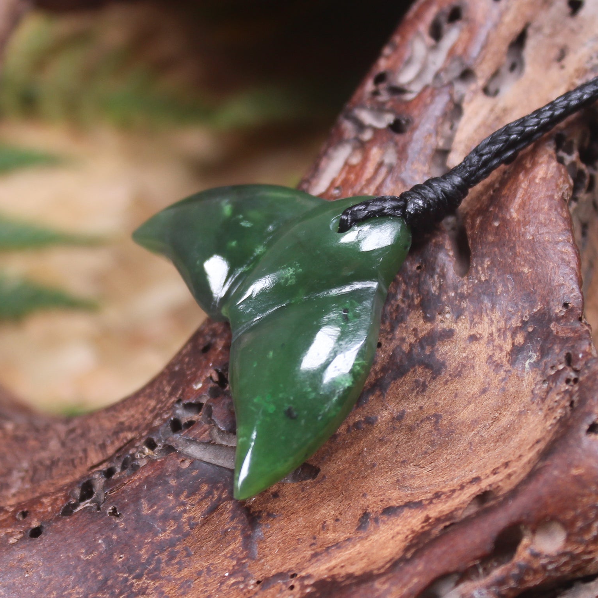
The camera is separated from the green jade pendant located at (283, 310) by 11 centimetres.
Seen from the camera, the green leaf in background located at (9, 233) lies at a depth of 18 centimetres.
